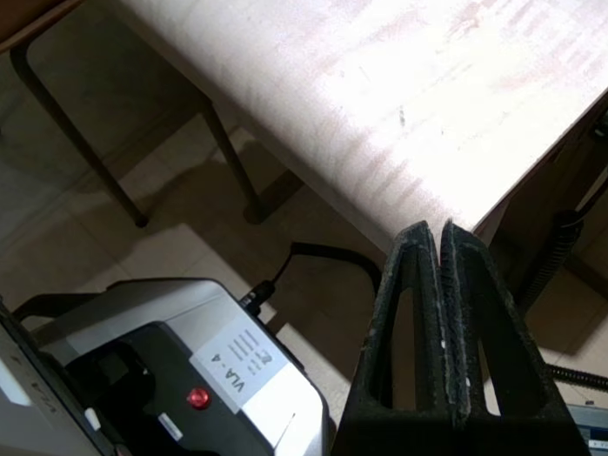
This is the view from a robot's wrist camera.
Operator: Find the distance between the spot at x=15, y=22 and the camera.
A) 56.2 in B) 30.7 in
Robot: B)
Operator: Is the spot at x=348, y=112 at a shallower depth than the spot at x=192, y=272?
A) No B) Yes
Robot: B)
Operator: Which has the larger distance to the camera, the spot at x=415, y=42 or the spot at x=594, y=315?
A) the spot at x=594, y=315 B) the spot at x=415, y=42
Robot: A)
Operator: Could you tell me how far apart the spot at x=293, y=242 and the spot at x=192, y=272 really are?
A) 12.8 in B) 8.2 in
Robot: B)
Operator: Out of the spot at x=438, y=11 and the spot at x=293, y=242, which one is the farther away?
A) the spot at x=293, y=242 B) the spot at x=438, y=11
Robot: A)
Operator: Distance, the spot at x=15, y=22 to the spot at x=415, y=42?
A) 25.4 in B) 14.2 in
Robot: A)
